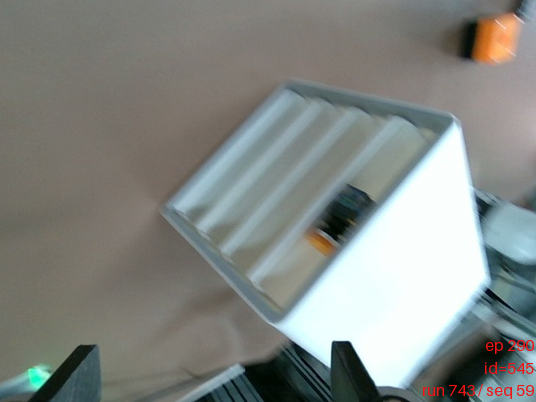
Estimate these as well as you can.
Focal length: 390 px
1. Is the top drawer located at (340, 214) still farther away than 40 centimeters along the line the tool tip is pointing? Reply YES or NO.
NO
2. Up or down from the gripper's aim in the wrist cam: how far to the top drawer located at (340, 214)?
up 2.8 centimeters
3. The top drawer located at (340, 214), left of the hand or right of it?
right
